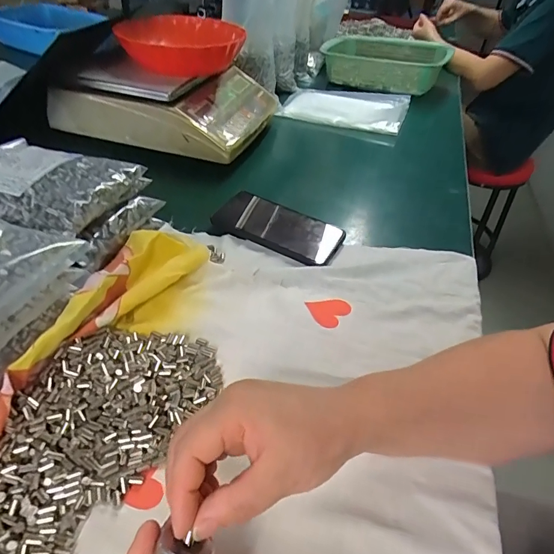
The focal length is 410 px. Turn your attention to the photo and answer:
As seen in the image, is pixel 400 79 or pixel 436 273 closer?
pixel 436 273

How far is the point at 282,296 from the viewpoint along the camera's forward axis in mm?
436

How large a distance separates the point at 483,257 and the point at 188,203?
1471mm

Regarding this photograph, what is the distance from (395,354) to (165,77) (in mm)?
543

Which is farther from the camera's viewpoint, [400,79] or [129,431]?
[400,79]

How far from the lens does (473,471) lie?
0.309m

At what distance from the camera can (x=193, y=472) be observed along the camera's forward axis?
8.03 inches

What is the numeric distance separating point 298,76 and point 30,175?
751 mm

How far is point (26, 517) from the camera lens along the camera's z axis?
26.3cm

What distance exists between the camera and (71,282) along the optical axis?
1.194 ft

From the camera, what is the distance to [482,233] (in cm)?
161.8

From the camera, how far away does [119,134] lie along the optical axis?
654 millimetres

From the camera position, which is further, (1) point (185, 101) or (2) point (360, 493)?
(1) point (185, 101)

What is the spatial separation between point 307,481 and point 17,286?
256 millimetres

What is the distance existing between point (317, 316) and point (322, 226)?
14.5 centimetres

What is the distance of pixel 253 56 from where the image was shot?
0.810 metres

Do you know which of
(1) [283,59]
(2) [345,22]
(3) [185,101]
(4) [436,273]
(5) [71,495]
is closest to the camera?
(5) [71,495]

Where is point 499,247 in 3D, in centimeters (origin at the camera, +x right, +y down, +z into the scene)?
(93.1, -12.4, 169.6)

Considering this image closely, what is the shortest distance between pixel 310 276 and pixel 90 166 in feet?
0.865

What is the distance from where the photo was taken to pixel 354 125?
800mm

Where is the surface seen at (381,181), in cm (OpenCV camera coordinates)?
(17.6, -16.1, 68.5)

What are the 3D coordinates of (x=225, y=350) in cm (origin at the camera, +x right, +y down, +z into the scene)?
(-4.9, 6.9, 38.1)

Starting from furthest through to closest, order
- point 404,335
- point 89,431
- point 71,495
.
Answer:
point 404,335
point 89,431
point 71,495
